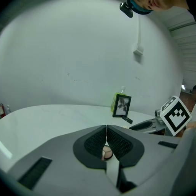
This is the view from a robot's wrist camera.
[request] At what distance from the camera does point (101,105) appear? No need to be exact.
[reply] Approx. 50 centimetres
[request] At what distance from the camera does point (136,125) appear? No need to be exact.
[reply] Approx. 19 centimetres
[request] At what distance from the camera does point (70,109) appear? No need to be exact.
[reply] Approx. 37 centimetres
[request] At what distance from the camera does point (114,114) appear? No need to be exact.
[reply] Approx. 36 centimetres
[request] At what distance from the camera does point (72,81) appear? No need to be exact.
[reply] Approx. 42 centimetres
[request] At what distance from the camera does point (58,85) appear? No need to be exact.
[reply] Approx. 42 centimetres
